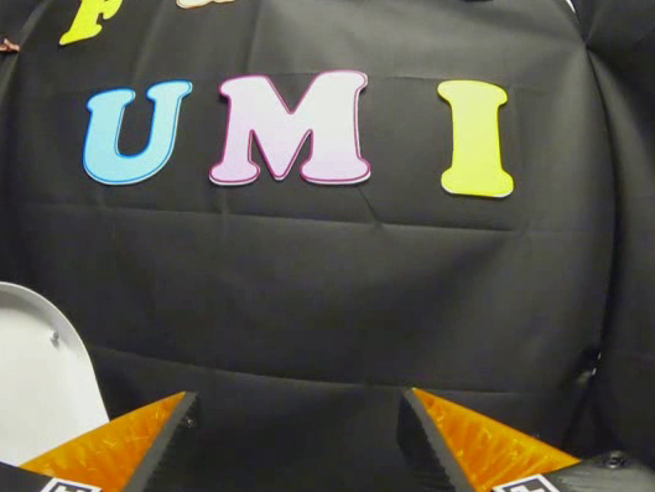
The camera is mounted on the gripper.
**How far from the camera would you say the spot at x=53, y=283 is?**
0.935 meters

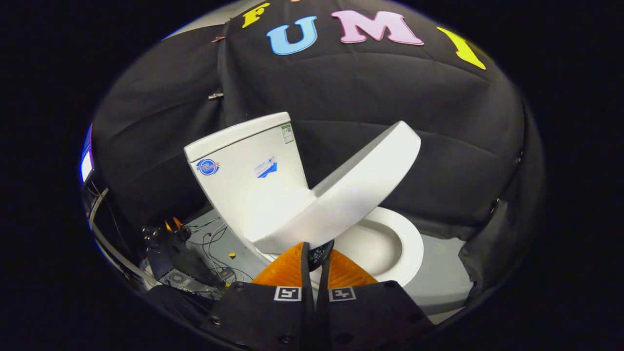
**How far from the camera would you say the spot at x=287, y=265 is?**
0.096 meters

